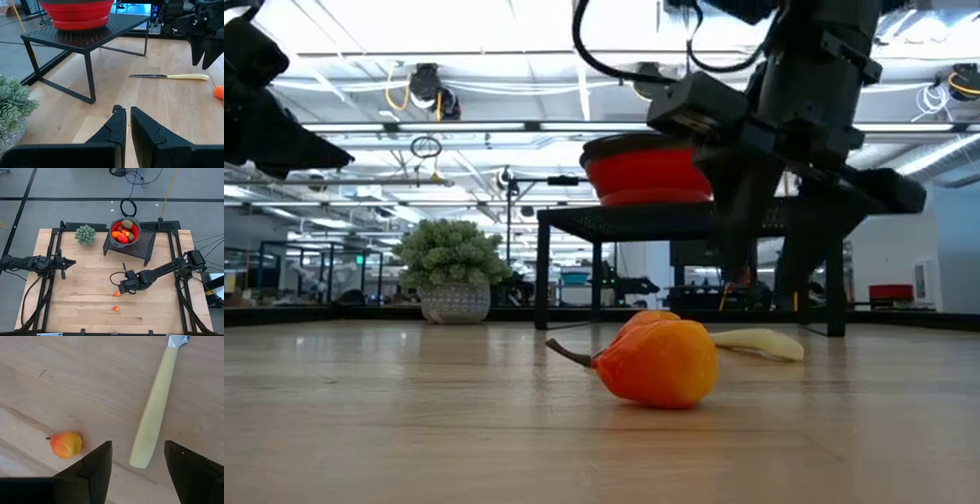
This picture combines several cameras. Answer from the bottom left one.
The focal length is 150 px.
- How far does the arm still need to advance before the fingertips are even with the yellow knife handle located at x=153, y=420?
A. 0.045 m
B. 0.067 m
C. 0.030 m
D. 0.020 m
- C. 0.030 m
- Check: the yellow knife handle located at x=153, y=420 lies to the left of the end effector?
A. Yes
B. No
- B. No
